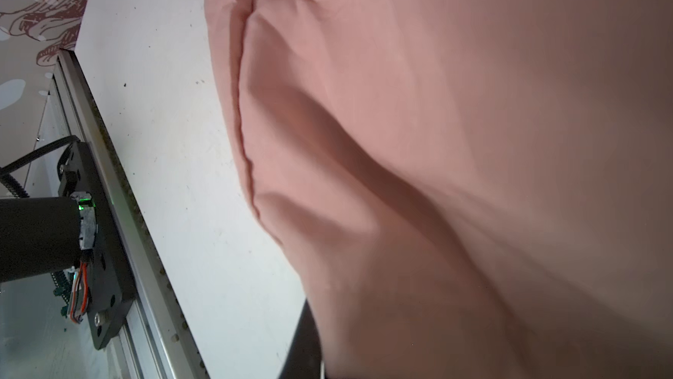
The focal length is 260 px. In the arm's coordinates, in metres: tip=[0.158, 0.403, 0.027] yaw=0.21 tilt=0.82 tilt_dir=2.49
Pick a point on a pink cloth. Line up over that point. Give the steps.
Pink cloth: pixel (452, 77)
Spot straight below the gripper: (342, 285)
Offset right in the picture: about 0.048 m
Offset up in the picture: about 0.068 m
Picture right, in the arm's axes = (cos(yaw), sin(yaw)) = (cos(0.21), sin(0.21)) = (0.978, 0.208)
Picture up, in the arm's axes = (-sin(yaw), cos(yaw)) = (-0.208, 0.978)
Move = offset right * picture right + offset up * picture up = 0.048 * (0.978, 0.208) + 0.068 * (-0.208, 0.978) = (0.033, 0.076) m
New position = tip + move = (0.158, 0.403) + (0.033, 0.076) = (0.191, 0.479) m
Length of the move = sqrt(0.033^2 + 0.076^2) = 0.083 m
Lined up to begin with (within 0.02 m)? 0.083 >= 0.02, so no
